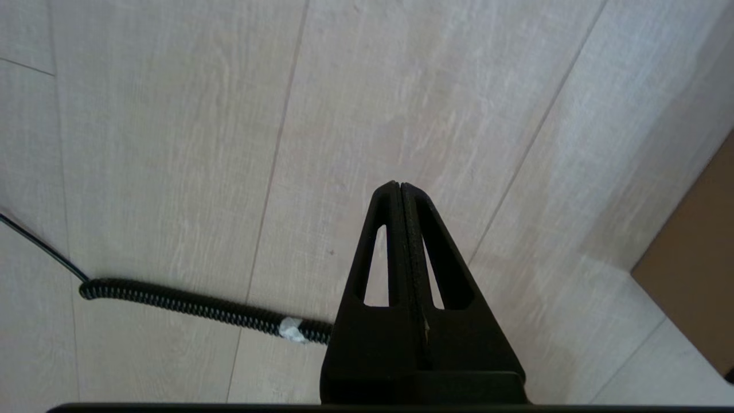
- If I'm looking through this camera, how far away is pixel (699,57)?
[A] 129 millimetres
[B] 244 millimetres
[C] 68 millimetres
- B
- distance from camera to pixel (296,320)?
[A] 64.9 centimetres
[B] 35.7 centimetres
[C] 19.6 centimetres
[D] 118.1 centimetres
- B
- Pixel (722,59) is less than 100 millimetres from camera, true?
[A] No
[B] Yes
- A
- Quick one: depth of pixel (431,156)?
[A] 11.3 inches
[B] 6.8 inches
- A
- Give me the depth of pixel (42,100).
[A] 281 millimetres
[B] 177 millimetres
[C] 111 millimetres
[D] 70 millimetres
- A
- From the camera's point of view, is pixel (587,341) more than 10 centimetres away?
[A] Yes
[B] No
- A
